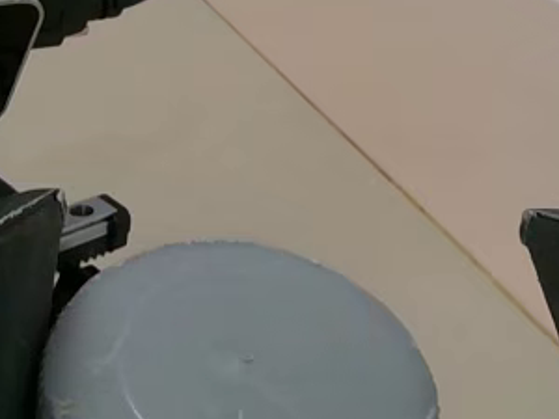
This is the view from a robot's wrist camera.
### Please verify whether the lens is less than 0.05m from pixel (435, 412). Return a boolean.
false

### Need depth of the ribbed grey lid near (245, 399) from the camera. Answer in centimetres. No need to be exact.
Seen from the camera, the ribbed grey lid near (245, 399) lies at a depth of 8cm.

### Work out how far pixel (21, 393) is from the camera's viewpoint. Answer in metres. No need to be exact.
Measured from the camera, pixel (21, 393) is 0.08m away.

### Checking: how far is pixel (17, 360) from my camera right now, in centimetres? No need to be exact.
Along the camera's viewing axis, pixel (17, 360) is 8cm out.

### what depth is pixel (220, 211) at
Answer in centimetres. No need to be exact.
Pixel (220, 211) lies at roughly 35cm from the camera.

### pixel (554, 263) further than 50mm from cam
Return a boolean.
true

